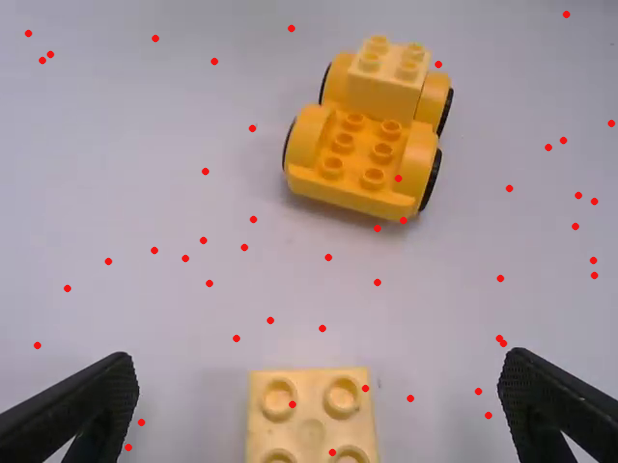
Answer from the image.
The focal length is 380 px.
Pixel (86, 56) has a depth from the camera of 9 in.
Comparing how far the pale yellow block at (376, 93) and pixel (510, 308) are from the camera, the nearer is pixel (510, 308).
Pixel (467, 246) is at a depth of 6 in.
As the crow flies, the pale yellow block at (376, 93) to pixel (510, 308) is 4 in.
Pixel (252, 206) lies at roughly 7 in from the camera.
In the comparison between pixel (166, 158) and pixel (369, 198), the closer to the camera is pixel (369, 198).
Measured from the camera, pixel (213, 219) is 6 in away.
